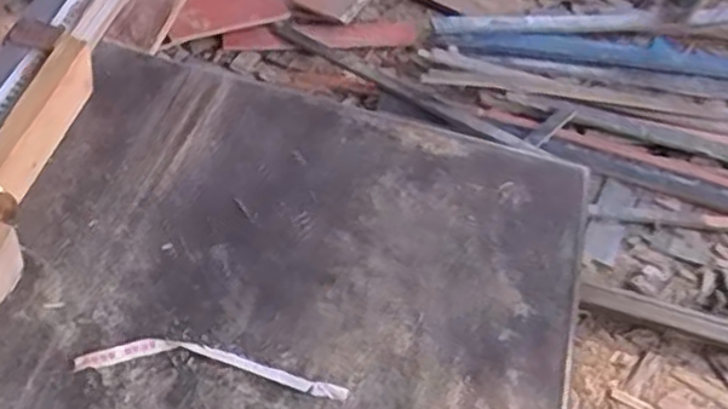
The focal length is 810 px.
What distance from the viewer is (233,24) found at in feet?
6.11

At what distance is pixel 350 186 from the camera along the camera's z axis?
77.5cm

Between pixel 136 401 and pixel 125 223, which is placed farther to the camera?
pixel 125 223

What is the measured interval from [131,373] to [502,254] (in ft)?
1.12

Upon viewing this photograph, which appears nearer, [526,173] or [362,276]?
[362,276]

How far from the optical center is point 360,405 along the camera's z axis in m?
0.64

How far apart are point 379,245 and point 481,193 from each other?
12.0cm

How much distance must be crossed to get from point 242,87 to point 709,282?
1.14 m

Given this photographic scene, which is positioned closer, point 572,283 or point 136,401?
point 136,401

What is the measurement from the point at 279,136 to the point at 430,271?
0.661 feet

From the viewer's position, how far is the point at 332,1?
2158 mm

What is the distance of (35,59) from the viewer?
0.72m

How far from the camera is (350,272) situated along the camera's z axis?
0.71m

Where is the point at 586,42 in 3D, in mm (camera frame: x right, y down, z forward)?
(488, -372, 2031)

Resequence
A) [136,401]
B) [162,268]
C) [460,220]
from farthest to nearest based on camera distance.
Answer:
1. [460,220]
2. [162,268]
3. [136,401]

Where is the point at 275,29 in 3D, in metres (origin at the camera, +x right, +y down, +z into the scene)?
(-0.216, -0.414, 1.914)

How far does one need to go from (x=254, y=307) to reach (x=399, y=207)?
174 mm

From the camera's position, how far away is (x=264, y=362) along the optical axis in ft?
2.11

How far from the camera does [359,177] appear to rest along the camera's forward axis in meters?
0.78

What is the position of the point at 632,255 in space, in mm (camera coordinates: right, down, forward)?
(479, 97, 1660)

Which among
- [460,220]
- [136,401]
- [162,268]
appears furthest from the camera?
[460,220]

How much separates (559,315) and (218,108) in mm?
364

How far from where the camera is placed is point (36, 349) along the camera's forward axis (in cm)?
60.5
